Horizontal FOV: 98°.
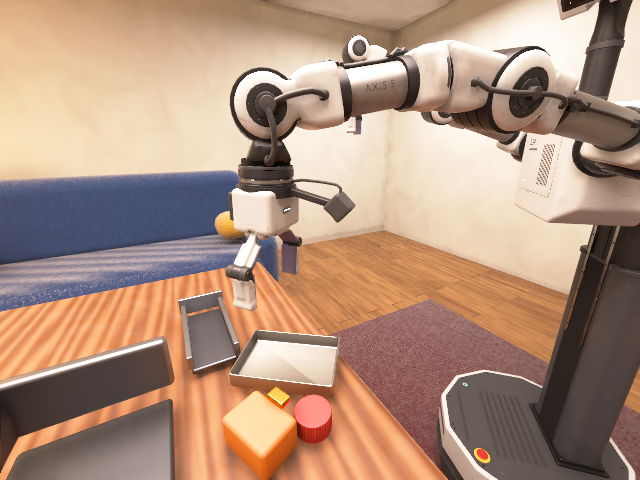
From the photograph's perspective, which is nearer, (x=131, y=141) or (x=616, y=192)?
(x=616, y=192)

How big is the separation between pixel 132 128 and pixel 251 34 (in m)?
1.535

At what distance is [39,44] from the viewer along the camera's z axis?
2208 mm

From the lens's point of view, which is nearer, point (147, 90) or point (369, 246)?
point (147, 90)

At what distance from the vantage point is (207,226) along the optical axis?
7.814 ft

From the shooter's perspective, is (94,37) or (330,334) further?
(94,37)

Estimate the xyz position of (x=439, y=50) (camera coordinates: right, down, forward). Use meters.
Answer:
(0.129, -0.205, 0.300)

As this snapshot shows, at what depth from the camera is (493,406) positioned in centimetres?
109.8

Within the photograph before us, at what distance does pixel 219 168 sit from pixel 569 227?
336.7 centimetres

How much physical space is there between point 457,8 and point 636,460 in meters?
3.726

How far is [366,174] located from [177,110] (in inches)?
97.11

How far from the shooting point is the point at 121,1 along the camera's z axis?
2362mm

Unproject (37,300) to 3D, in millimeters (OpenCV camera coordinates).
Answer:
(-1515, 324, 1487)

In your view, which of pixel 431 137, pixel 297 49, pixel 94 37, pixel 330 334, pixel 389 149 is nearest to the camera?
pixel 330 334

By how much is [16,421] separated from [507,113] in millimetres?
757

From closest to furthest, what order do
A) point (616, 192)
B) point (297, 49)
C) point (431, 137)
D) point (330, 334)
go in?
point (616, 192), point (330, 334), point (297, 49), point (431, 137)

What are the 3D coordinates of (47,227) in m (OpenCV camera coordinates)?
(-1.859, -0.085, 1.893)

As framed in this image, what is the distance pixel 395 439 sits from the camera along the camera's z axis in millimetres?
431

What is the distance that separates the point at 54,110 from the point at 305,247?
8.975ft

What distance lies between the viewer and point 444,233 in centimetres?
344.4

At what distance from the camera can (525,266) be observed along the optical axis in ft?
8.804

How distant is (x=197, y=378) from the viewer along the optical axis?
1.815 feet

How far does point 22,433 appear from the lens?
382 millimetres
